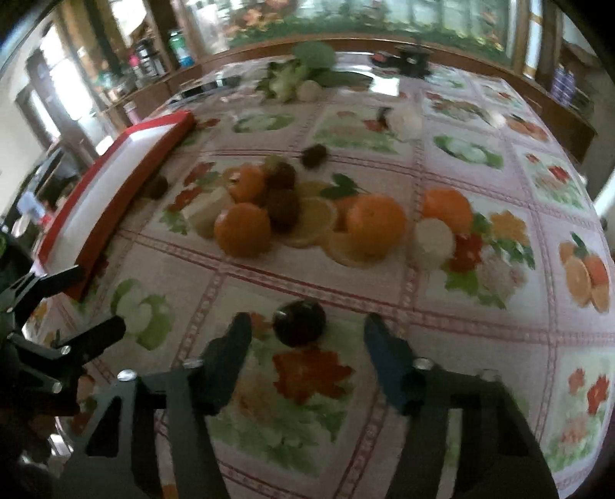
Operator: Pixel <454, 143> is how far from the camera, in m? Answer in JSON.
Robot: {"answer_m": 0.194}
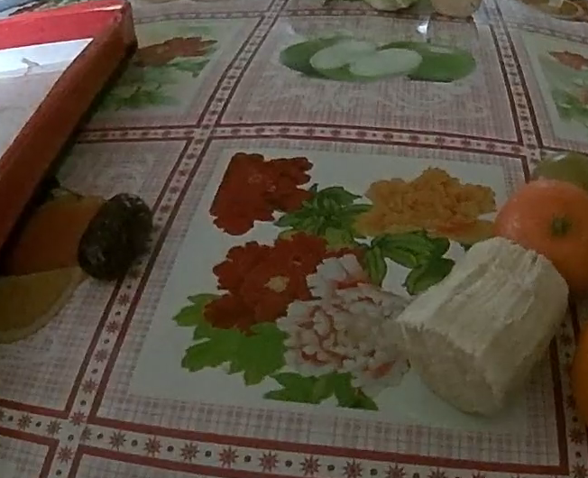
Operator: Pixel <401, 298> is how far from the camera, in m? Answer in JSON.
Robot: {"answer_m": 0.143}
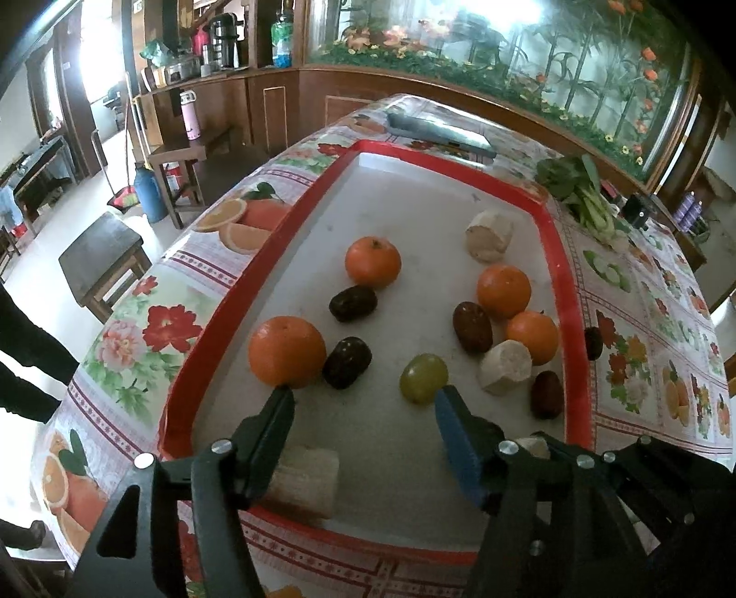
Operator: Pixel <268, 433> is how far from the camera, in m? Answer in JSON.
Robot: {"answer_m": 0.084}
